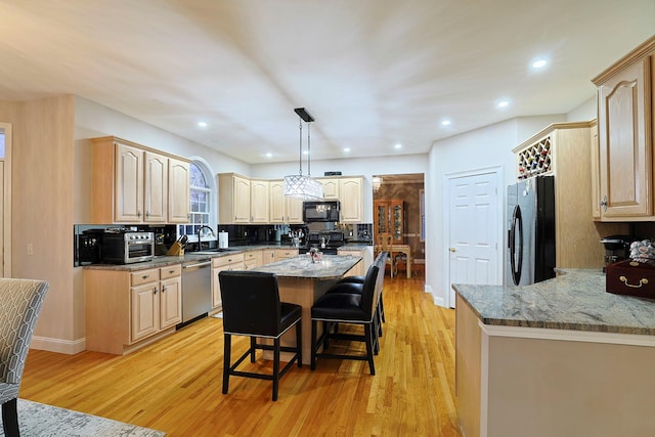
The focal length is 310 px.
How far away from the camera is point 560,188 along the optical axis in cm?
272

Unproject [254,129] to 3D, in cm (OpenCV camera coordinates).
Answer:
(-102, -124, 429)

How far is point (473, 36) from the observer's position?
7.04ft

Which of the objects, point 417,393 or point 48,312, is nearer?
point 417,393

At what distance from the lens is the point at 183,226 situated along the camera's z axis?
4.88 meters

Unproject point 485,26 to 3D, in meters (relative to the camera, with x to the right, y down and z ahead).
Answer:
(1.04, -1.27, 2.03)

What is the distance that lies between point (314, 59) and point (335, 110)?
112 centimetres

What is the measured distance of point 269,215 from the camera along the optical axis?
620 centimetres

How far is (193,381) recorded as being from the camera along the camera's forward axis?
2.57m

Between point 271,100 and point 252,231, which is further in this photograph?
point 252,231

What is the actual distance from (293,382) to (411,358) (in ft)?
3.84

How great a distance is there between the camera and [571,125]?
2.72 m

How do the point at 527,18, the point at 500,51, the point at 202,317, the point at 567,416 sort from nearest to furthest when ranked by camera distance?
1. the point at 567,416
2. the point at 527,18
3. the point at 500,51
4. the point at 202,317

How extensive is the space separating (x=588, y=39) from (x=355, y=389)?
10.1ft

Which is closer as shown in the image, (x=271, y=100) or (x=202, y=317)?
(x=271, y=100)

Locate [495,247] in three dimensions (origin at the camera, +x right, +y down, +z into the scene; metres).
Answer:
(2.23, 0.38, 4.09)

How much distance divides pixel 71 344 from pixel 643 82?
4957 mm

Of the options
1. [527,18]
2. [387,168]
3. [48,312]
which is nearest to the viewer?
[527,18]

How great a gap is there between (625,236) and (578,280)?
2.27 ft

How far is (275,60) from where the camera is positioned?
2.47 m

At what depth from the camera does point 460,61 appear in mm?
2494

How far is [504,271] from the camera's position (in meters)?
3.83

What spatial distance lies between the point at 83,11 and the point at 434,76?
8.48 feet
